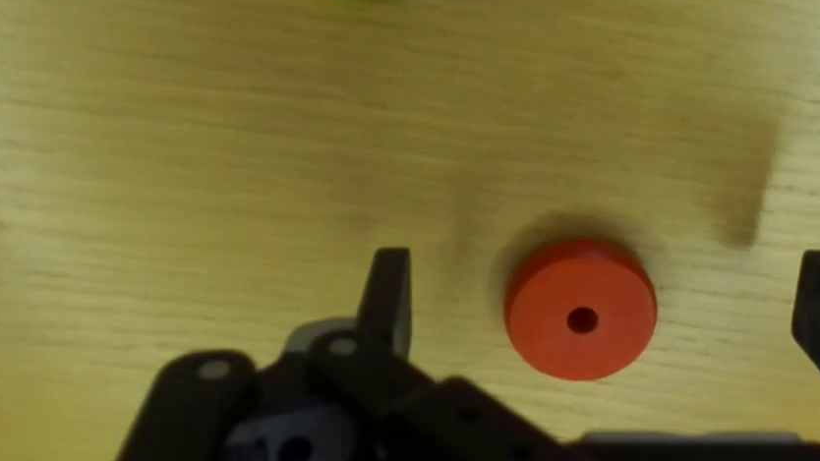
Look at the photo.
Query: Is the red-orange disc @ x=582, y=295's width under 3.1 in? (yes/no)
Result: Yes.
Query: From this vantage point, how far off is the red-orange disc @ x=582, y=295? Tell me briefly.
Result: The red-orange disc @ x=582, y=295 lies at roughly 7 in from the camera.
